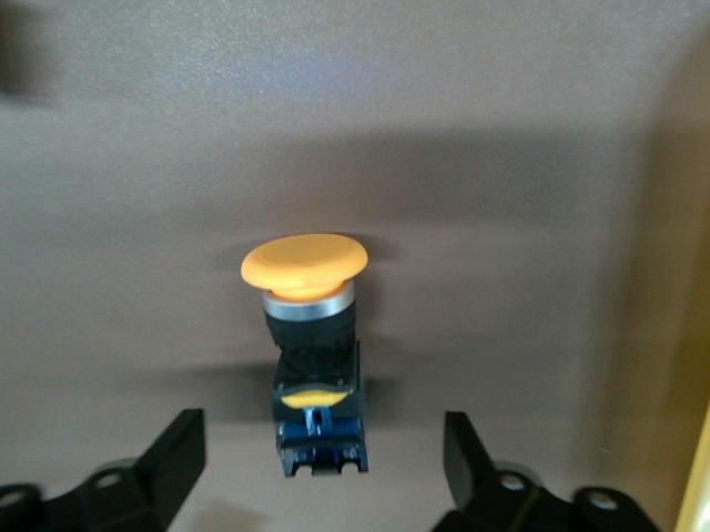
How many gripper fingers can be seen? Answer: Two gripper fingers can be seen.
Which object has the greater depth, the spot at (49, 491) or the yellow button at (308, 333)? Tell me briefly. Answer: The spot at (49, 491) is the more distant one.
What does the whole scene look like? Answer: A push button with a yellow-orange mushroom-shaped cap, a silver collar and a black and blue body lies on a plain grey surface. Black gripper fingers reach in from the bottom corners, and soft shadows fall across the surface. A yellowish strip shows at the lower right edge.
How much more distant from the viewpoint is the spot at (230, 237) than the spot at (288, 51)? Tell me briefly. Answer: My estimate is 2.0 cm.
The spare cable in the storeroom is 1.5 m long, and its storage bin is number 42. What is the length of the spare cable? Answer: 1.5 m
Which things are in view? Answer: A mushroom-head push button, black gripper fingers, a grey surface and a yellowish strip at the right edge are in view.
